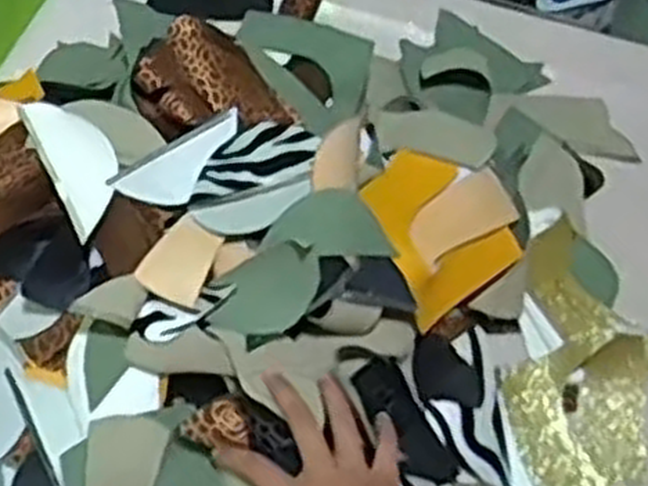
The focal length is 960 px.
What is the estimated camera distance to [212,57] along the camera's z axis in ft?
2.342

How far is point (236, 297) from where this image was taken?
0.655 metres

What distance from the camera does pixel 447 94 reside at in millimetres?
863

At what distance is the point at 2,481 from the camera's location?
0.645 metres

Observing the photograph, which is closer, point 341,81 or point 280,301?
point 280,301

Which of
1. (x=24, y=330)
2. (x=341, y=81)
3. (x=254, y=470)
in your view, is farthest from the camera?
(x=341, y=81)

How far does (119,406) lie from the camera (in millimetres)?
672

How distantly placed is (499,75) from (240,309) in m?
0.366

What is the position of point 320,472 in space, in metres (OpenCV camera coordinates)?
(-0.005, 0.140, 0.614)

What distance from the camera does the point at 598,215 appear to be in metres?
0.824

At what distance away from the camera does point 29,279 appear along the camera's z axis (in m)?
0.680

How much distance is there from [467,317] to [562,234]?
0.367ft

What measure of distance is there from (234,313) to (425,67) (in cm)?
32.7

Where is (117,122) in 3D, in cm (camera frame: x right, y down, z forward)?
(-15.4, -9.0, 70.1)

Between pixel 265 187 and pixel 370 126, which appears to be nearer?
pixel 265 187

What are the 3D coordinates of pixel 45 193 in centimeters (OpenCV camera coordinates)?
(-20.5, -3.6, 68.5)

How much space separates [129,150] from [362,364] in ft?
0.734

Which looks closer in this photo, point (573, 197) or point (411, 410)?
point (411, 410)

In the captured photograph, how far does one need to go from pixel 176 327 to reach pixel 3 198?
6.63 inches

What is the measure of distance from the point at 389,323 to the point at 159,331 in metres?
0.166

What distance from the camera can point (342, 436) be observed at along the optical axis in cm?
63.4

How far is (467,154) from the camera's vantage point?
2.525ft

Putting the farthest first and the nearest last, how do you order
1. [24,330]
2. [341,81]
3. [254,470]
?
[341,81] → [24,330] → [254,470]
